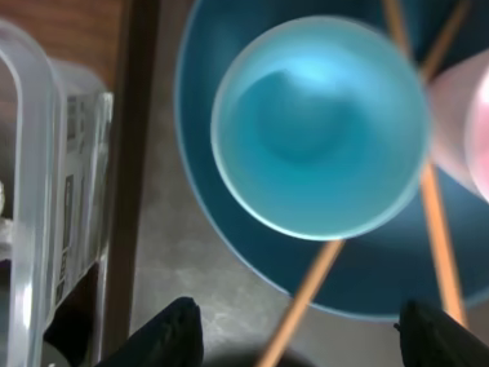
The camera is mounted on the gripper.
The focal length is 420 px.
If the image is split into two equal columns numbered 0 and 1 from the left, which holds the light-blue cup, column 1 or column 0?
column 1
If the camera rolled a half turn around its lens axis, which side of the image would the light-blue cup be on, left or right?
left
